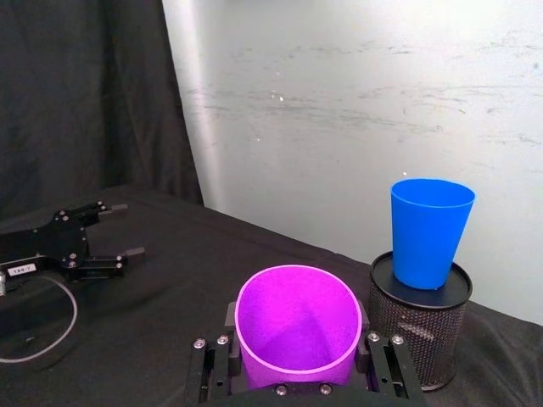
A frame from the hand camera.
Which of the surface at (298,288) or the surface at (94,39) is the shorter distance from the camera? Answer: The surface at (298,288) is in front.
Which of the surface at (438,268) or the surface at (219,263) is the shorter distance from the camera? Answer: The surface at (438,268) is in front.
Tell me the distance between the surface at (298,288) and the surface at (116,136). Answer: It's about 817 mm.
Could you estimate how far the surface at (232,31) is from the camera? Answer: About 851 mm from the camera.
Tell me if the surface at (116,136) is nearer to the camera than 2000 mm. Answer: yes
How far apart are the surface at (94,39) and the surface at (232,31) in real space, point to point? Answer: Best guess: 326 mm.
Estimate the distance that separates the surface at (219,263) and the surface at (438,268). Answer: approx 318 mm
